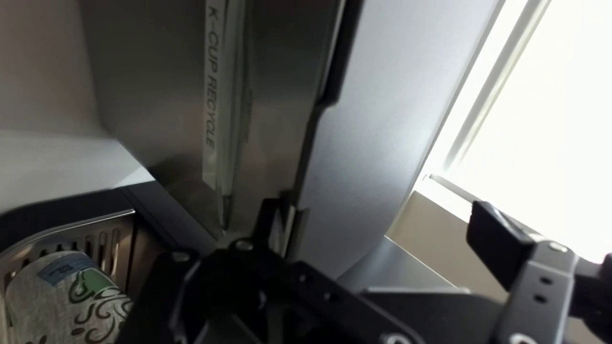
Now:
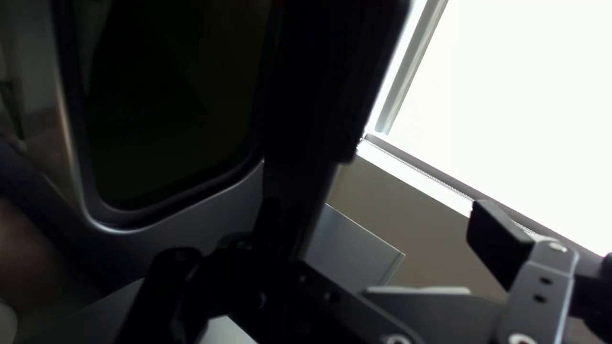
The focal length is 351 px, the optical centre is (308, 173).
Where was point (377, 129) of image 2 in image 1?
[444, 168]
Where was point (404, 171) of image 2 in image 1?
hidden
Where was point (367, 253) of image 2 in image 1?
hidden
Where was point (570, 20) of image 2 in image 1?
out of view
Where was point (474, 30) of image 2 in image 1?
[551, 80]
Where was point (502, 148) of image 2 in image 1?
[579, 198]
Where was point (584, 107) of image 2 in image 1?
out of view
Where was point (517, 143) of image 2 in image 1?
[597, 194]
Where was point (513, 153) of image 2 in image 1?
[592, 203]
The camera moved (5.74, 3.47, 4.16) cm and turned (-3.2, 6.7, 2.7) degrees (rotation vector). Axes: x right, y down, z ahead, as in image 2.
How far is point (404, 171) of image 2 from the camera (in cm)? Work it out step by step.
Match in image 1: hidden, so can't triangulate
Depth ≈ 74.1 cm
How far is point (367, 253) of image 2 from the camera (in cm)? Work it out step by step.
Match in image 1: hidden, so can't triangulate
Depth ≈ 33.4 cm
